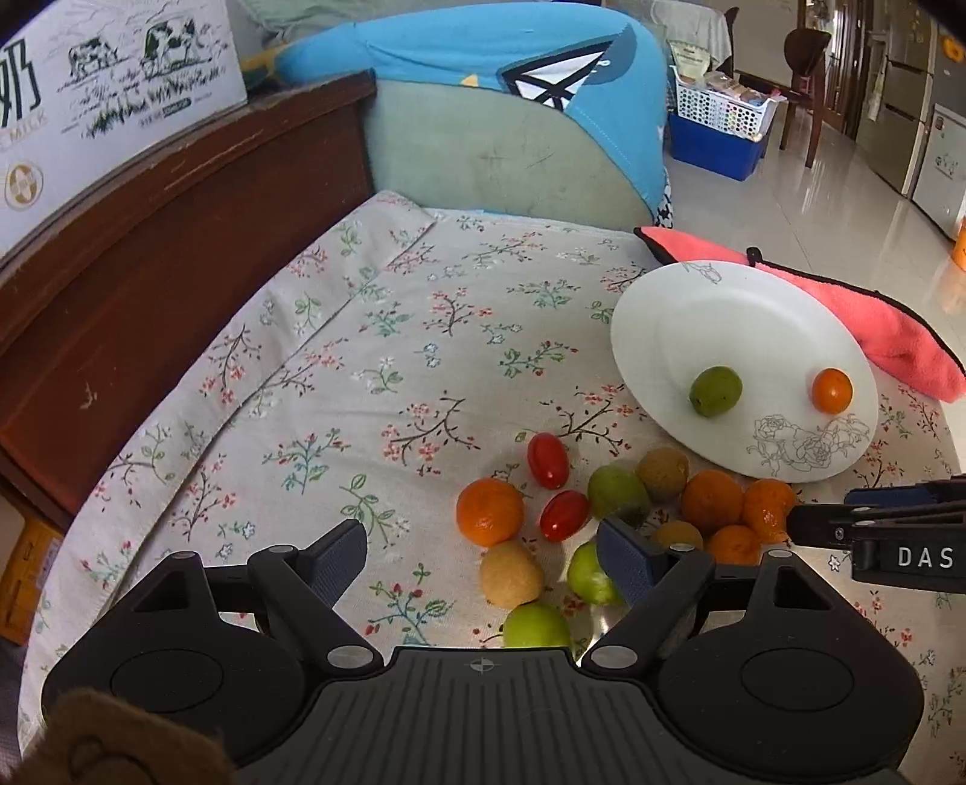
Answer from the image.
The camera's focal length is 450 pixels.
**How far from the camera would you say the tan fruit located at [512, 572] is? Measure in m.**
About 0.177 meters.

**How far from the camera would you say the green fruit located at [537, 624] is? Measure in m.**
About 0.162 meters.

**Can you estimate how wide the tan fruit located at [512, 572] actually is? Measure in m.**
About 0.027 meters.

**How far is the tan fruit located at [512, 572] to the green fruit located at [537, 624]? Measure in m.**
About 0.025 meters.

